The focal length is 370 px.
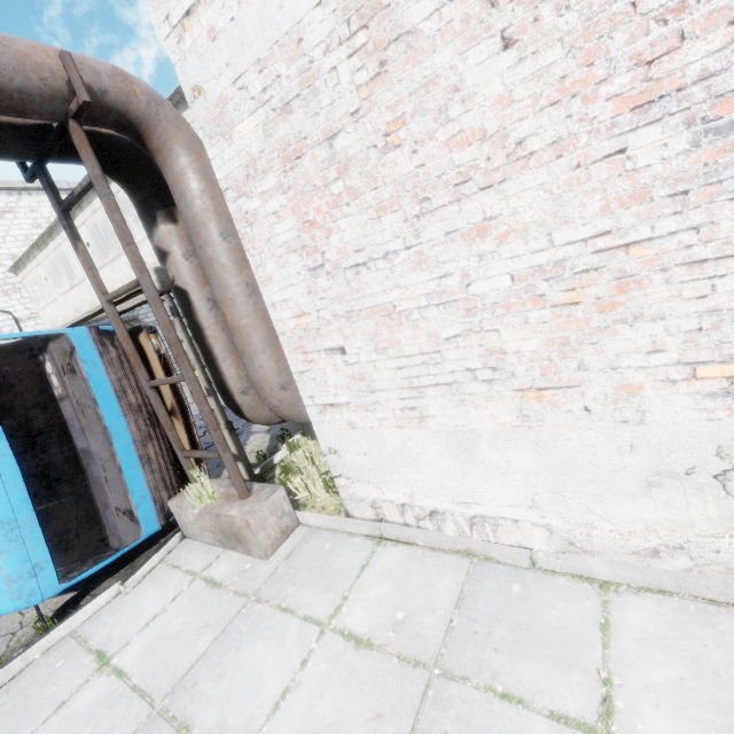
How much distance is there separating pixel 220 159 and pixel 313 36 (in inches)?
51.8

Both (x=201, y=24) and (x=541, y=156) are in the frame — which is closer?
(x=541, y=156)

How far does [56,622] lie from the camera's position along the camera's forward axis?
4109 mm

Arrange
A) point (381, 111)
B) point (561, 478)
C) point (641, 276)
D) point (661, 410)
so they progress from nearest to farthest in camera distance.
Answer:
point (641, 276)
point (661, 410)
point (381, 111)
point (561, 478)

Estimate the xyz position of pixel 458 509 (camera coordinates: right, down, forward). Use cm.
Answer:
(86, 135, 347)

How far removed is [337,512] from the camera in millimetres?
4586

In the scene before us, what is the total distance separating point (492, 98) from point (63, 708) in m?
5.71

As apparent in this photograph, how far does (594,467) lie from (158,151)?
5.20m

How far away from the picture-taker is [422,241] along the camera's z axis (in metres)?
2.67

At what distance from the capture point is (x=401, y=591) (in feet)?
10.5

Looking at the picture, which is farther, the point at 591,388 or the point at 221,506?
the point at 221,506

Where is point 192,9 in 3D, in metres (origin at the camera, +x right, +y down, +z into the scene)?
(-1.39, -2.83, 2.91)

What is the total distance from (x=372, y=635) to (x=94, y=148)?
224 inches

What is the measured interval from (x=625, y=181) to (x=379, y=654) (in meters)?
3.50

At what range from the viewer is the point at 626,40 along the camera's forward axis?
179 centimetres

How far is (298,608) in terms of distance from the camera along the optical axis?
3381 millimetres

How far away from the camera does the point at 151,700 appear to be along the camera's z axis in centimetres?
297

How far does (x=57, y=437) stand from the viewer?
17.4ft

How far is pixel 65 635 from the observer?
3996 millimetres

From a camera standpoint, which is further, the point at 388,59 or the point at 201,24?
the point at 201,24

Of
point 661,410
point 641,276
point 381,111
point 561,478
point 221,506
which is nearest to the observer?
point 641,276

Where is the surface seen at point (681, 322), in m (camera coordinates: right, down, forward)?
(1.80, -0.25, 2.10)

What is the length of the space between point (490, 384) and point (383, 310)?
3.41 feet
